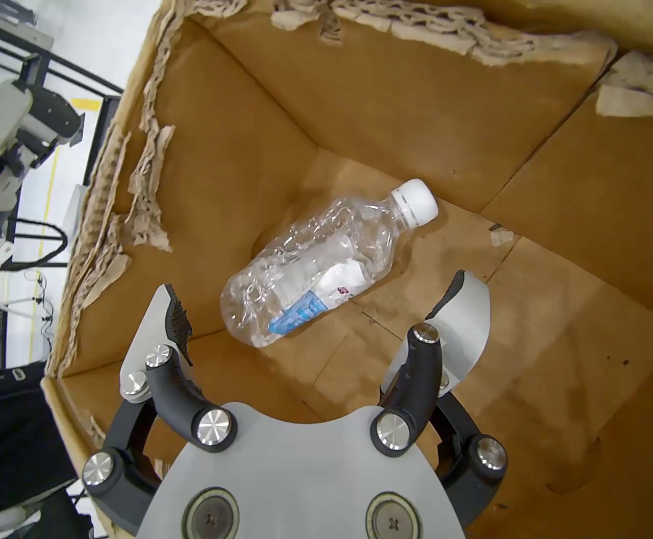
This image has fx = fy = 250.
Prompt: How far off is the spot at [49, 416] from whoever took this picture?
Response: 57.3 cm from the camera.

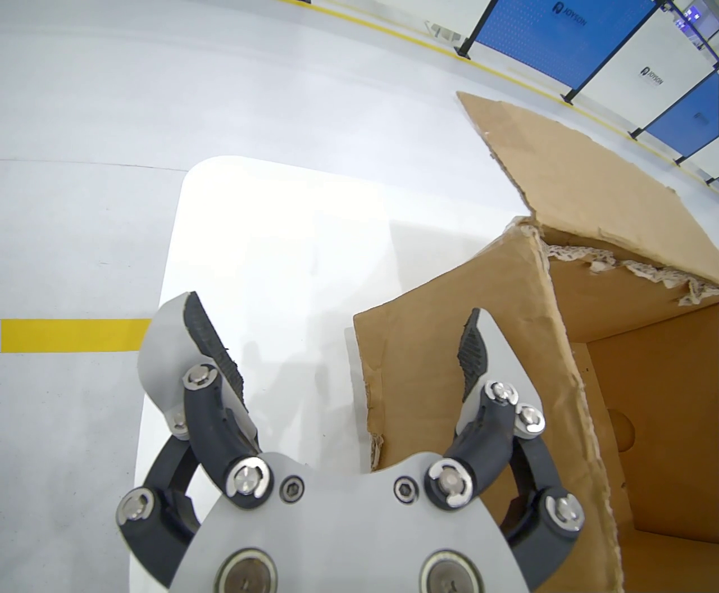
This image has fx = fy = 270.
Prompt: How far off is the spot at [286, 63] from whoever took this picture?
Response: 145.4 cm from the camera.

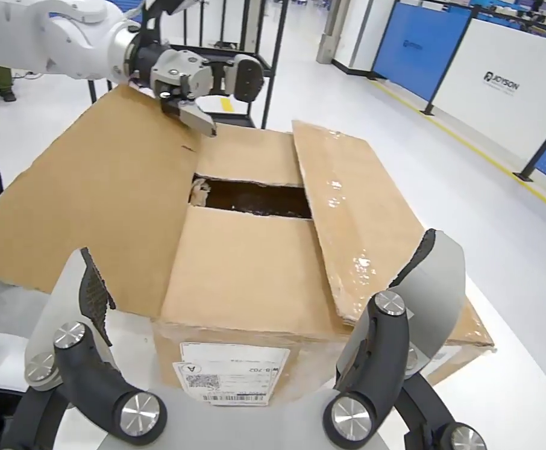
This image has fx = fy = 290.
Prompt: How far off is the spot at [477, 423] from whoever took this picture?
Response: 32.6 cm from the camera.

